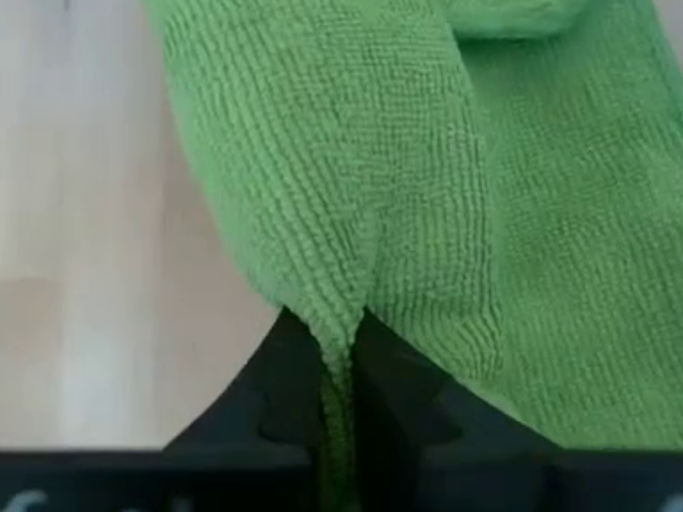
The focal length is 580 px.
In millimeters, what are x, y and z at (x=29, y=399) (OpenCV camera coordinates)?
(-122, 56, 214)

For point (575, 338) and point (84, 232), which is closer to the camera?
point (575, 338)

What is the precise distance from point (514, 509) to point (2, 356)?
233 millimetres

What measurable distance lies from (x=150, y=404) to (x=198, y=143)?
4.66 inches

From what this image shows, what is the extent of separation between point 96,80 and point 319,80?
0.146m

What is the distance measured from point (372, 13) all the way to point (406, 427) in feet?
0.261

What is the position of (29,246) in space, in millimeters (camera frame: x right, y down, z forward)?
(-126, -4, 219)

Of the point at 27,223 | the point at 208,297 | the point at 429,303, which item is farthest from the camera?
the point at 27,223

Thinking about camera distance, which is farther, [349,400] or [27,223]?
[27,223]

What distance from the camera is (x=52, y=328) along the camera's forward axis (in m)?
0.212

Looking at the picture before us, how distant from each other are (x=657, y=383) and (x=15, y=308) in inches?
8.58

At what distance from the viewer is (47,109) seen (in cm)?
22.1

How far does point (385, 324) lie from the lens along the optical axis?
0.098m

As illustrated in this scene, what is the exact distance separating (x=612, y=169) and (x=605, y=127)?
11mm

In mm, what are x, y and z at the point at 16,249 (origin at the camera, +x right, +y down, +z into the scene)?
(-133, -2, 222)

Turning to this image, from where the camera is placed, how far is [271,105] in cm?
10.1

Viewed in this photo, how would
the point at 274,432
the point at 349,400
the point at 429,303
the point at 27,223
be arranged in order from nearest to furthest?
the point at 274,432, the point at 349,400, the point at 429,303, the point at 27,223

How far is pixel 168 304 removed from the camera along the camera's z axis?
0.192m

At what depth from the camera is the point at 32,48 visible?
226 mm

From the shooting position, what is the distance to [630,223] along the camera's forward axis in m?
0.133

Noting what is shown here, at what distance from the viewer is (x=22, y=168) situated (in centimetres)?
22.4

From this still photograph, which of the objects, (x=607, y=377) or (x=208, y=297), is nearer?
(x=607, y=377)

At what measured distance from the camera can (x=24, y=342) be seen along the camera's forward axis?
0.217 m
